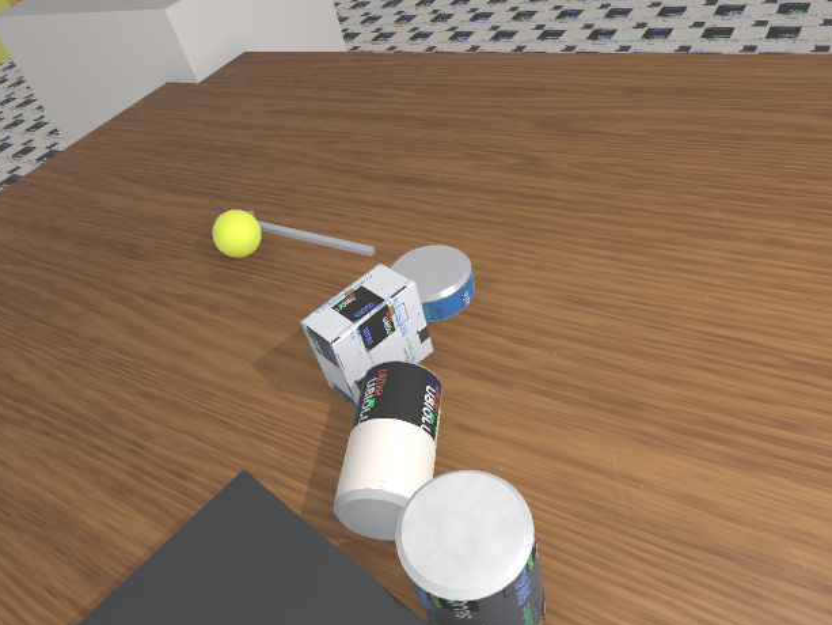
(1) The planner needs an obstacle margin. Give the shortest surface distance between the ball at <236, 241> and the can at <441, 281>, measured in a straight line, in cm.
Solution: 19.8 centimetres
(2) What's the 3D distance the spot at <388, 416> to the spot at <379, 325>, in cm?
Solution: 9.2 centimetres
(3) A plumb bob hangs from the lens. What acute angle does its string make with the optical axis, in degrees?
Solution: 48°
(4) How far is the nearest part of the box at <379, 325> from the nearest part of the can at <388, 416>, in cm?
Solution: 1.1 centimetres
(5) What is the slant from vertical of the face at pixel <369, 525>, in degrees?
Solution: 0°
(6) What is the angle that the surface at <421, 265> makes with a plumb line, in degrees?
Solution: 90°
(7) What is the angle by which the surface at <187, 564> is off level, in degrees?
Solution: 0°
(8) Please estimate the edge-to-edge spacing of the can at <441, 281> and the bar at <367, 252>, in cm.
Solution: 6.7 centimetres
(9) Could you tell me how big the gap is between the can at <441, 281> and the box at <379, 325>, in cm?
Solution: 1.2 centimetres
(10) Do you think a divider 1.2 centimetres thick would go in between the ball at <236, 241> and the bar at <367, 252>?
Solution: yes
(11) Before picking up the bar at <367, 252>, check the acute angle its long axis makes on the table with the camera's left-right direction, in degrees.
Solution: 32°
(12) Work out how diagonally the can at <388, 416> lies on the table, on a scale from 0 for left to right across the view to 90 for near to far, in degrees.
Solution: 83°
